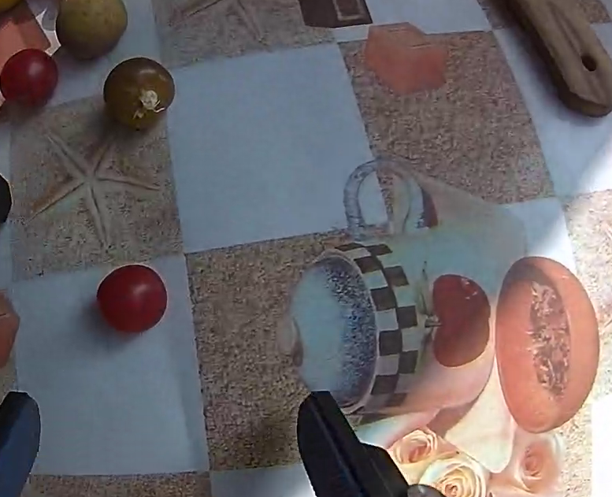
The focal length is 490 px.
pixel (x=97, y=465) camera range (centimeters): 13.0
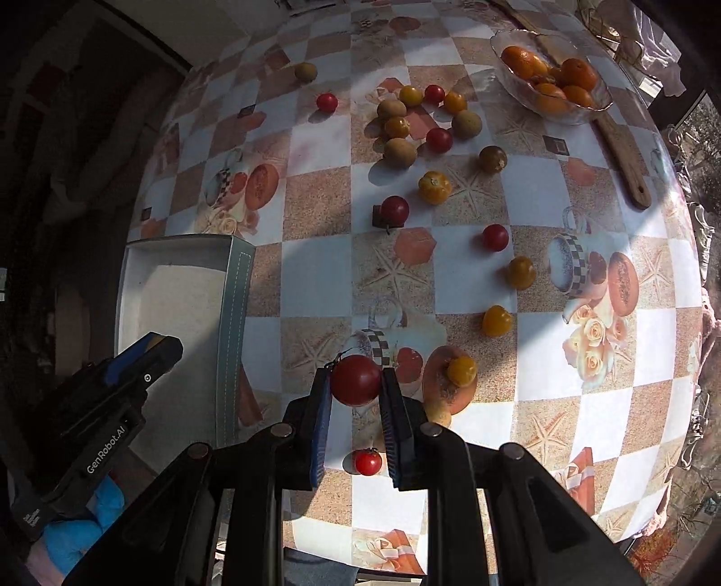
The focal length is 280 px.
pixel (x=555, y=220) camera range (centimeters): 16.9
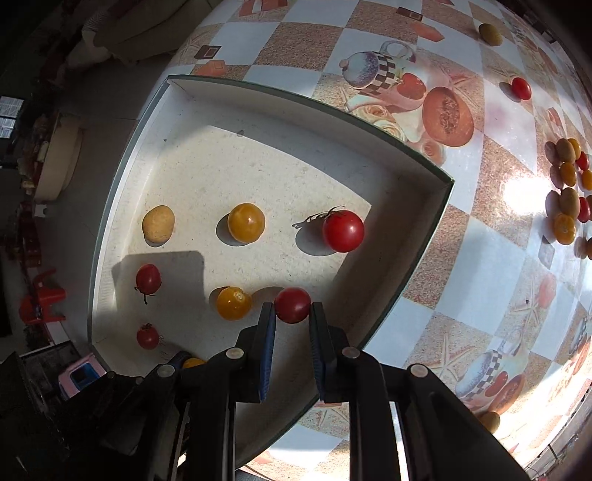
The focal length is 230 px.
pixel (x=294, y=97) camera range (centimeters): 10.2
